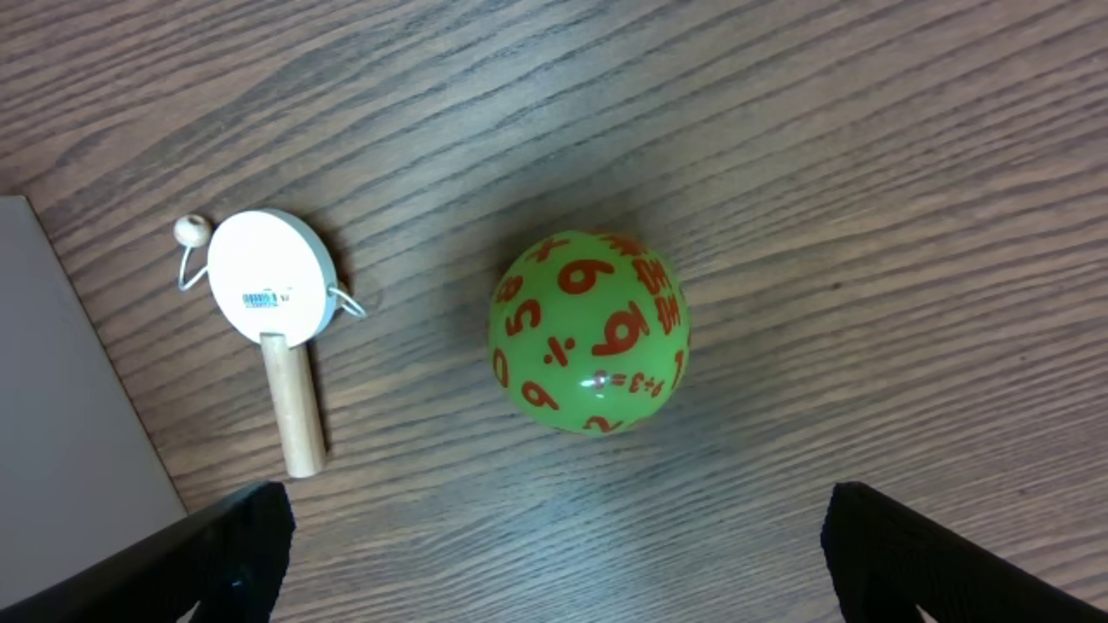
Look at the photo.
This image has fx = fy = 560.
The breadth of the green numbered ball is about 5.8 centimeters.
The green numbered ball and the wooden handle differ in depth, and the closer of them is the green numbered ball.
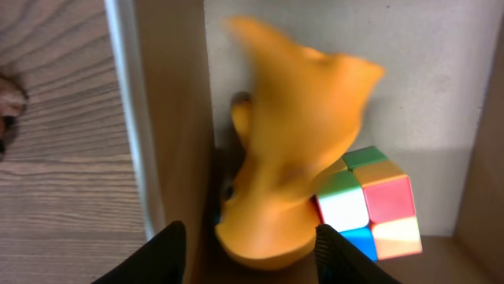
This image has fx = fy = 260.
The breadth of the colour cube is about 4.9 centimeters.
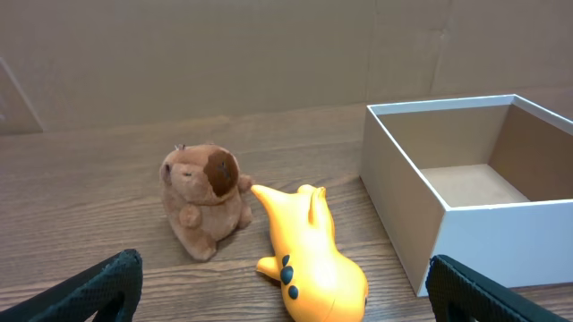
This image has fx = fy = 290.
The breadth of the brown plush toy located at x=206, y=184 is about 8.2 centimeters.
